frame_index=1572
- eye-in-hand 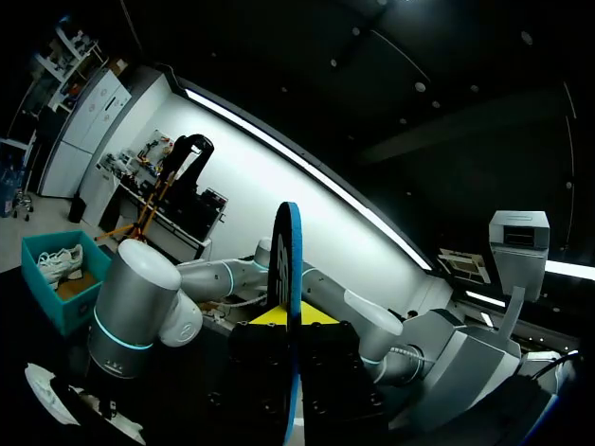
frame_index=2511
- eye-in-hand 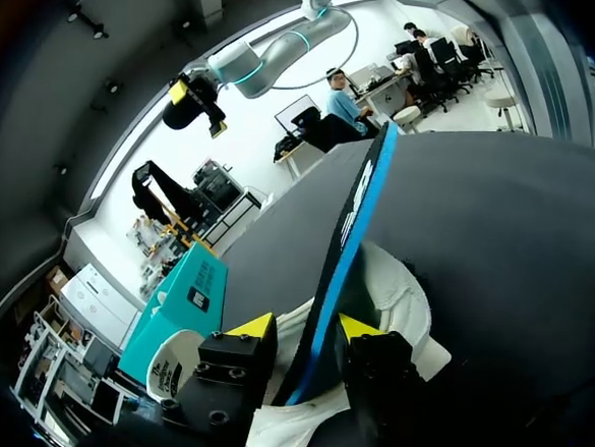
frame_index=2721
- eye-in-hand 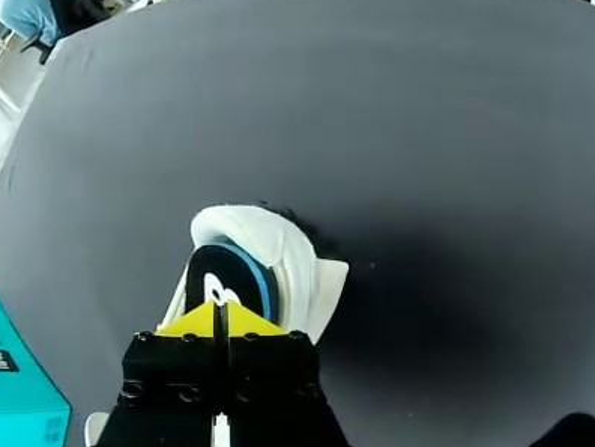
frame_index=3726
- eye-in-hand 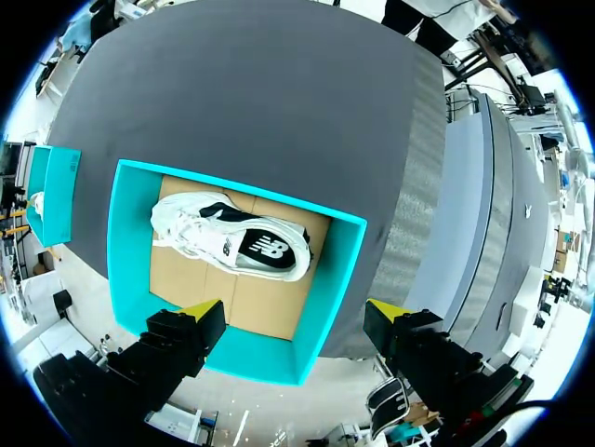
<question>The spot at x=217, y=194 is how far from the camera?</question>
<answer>I'd say 0.32 m.</answer>
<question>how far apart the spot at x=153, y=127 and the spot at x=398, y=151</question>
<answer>Best guess: 0.55 m.</answer>
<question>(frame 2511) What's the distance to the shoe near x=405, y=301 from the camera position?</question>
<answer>Its depth is about 0.11 m.</answer>
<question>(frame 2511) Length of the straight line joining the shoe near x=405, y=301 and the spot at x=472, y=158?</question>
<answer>Approximately 0.30 m.</answer>
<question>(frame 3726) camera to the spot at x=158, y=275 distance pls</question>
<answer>I'd say 0.35 m.</answer>
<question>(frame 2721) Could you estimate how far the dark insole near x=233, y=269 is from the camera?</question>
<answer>I'd estimate 0.16 m.</answer>
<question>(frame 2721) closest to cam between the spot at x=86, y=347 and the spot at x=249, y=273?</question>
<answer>The spot at x=249, y=273 is in front.</answer>
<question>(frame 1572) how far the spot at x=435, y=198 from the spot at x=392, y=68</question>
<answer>It's about 2.32 m.</answer>
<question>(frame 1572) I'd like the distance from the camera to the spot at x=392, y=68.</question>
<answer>1.39 m, roughly.</answer>
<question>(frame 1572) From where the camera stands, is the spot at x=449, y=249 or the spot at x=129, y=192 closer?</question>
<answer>The spot at x=129, y=192, I think.</answer>
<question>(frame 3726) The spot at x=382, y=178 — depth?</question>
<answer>Maybe 0.37 m.</answer>
